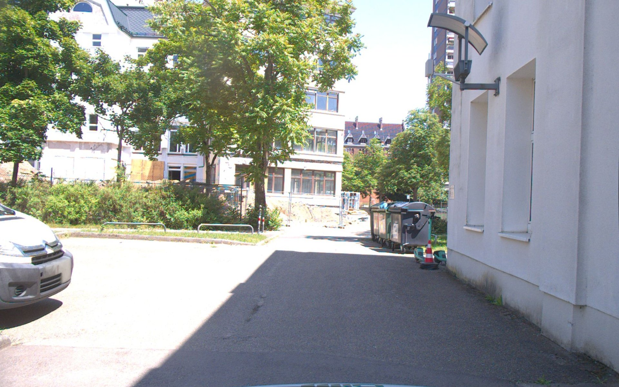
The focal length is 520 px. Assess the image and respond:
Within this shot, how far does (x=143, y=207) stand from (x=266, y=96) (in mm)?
7315

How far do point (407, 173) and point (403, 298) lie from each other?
55.5 meters

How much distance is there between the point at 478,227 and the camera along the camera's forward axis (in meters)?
9.56

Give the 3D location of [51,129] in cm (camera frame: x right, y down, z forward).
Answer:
(-1053, -231, 2080)

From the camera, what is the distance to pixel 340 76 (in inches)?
972

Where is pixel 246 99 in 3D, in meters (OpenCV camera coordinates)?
(-2.97, -3.79, 22.86)

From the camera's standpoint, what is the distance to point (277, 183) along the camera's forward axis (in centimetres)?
5476

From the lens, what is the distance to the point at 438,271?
436 inches

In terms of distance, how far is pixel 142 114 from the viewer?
74.6 ft

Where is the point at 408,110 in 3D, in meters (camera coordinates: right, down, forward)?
(12.04, -9.65, 66.39)

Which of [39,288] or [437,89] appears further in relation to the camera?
[437,89]

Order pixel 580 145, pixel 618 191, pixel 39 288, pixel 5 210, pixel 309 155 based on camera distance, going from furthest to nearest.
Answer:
pixel 309 155 > pixel 5 210 > pixel 39 288 > pixel 580 145 > pixel 618 191

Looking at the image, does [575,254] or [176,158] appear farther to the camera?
[176,158]

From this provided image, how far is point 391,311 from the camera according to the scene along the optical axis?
7.02 meters

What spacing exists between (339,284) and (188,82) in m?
18.1

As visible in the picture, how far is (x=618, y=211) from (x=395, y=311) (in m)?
3.13

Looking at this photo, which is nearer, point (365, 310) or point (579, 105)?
point (579, 105)

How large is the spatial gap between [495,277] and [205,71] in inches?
642

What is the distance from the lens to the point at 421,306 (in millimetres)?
7420

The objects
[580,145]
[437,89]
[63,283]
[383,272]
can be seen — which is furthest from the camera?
[437,89]

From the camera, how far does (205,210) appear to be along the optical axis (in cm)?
2174

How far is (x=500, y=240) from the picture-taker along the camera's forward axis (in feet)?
26.2

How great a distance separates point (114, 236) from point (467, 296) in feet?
36.3
